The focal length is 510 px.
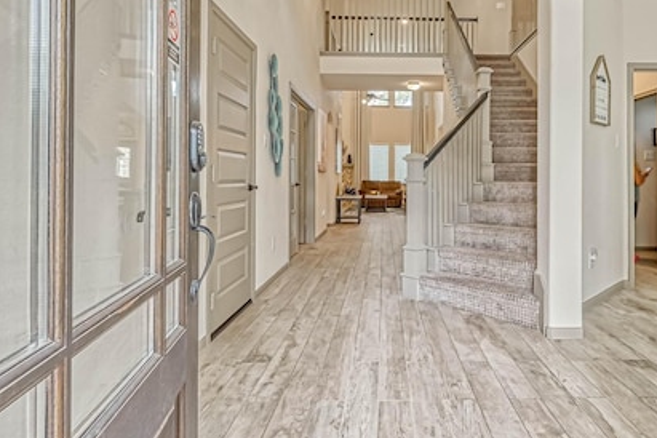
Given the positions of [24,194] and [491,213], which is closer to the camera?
[24,194]

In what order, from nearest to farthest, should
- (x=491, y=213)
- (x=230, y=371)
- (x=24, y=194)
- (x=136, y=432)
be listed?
1. (x=24, y=194)
2. (x=136, y=432)
3. (x=230, y=371)
4. (x=491, y=213)

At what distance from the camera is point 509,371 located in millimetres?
2554

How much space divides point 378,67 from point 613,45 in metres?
3.83

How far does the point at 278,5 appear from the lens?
464cm

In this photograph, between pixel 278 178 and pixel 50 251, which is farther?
pixel 278 178

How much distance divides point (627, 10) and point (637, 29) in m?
0.19

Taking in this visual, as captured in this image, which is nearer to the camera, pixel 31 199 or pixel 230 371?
pixel 31 199

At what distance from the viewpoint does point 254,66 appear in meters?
3.88

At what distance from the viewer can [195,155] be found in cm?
114

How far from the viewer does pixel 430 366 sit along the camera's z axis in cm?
264

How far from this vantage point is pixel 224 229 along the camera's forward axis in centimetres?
334

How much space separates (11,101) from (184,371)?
660 mm

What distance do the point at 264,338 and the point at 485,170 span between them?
2.57 meters

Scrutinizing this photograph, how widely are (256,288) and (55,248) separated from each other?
3506mm

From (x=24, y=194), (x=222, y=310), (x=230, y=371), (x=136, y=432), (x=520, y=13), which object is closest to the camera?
(x=24, y=194)

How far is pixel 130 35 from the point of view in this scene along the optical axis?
3.20ft

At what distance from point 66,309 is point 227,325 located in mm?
2810

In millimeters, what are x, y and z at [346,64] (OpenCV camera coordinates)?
(275, -2331, 7465)

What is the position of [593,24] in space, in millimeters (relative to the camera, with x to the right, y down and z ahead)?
(2057, -1503, 3622)

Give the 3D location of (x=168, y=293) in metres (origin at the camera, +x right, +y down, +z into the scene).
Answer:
(-0.31, 0.14, 1.06)

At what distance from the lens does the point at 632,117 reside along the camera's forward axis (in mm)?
4298

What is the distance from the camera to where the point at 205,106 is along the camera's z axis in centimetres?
286
